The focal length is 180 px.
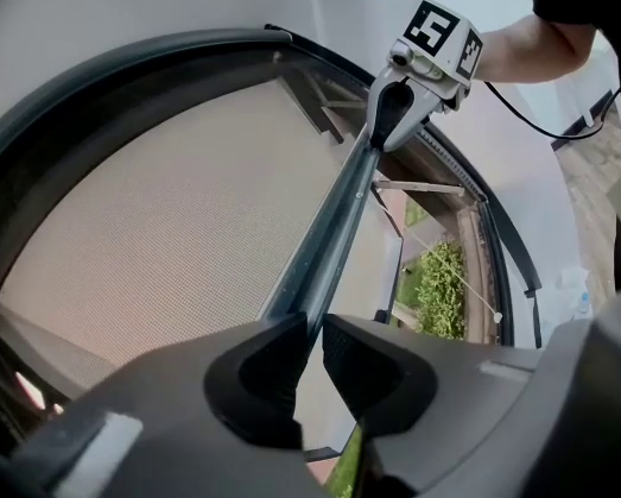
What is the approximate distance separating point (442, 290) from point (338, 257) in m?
5.107

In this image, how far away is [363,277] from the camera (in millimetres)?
548

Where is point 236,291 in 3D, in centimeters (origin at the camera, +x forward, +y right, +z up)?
(29.2, -12.4, -7.4)

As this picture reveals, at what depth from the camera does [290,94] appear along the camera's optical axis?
42.3 centimetres

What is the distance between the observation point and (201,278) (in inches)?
10.07

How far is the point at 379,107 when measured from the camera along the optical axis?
19.6 centimetres

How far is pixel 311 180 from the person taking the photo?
44.5 cm

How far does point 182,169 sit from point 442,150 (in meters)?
0.642

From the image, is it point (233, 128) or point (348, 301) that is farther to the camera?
point (348, 301)

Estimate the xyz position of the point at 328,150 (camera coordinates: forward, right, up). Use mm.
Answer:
(504, 55, 306)

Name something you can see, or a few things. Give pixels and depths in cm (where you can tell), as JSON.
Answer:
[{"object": "beige mesh", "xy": [172, 225]}, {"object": "rail", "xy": [331, 237], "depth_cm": 13.5}]

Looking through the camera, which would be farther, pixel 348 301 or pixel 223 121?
pixel 348 301

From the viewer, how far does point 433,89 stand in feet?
0.443

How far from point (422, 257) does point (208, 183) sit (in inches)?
227.82

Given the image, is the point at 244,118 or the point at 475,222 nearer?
the point at 244,118

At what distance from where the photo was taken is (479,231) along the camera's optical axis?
16.82 inches

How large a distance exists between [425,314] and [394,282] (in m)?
4.612

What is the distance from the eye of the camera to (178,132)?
0.236m
